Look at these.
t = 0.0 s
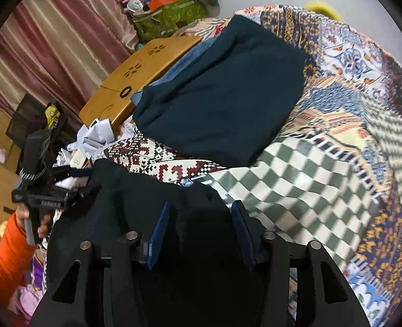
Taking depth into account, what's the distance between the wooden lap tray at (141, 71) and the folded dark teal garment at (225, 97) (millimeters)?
386 mm
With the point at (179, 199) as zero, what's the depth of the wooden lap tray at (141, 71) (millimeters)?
312 mm
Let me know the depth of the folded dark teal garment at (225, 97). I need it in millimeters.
230 mm
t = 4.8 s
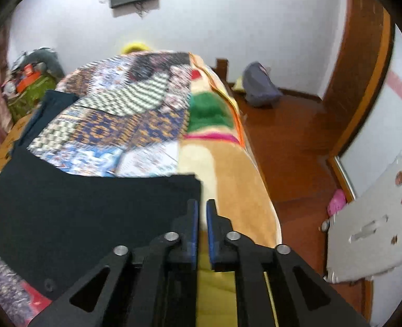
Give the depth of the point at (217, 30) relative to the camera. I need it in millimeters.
1054 mm
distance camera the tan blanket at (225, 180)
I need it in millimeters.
204 mm
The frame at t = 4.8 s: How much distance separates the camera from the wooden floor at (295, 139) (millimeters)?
1075 mm
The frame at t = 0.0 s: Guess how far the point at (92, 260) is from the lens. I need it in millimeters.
53 mm
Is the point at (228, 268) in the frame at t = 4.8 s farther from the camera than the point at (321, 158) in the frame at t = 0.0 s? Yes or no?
no
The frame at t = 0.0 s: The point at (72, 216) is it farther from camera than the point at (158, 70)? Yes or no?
no
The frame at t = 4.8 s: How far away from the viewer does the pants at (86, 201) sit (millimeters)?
175 mm
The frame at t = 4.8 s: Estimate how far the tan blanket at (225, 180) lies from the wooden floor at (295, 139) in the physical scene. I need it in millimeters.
1131 mm
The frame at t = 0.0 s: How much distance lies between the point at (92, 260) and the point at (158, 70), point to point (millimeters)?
497 mm
